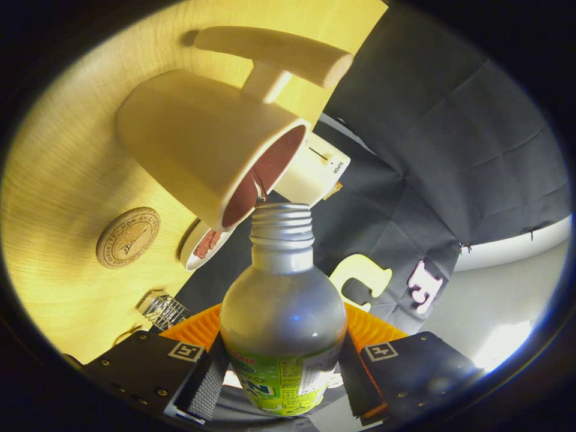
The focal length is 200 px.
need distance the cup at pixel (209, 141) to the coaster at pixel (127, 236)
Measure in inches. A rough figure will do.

7 in

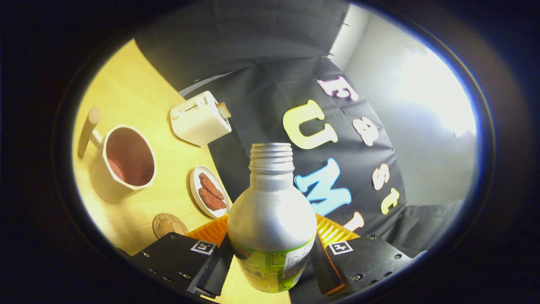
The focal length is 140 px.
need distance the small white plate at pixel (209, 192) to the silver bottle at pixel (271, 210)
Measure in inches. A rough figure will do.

14 in

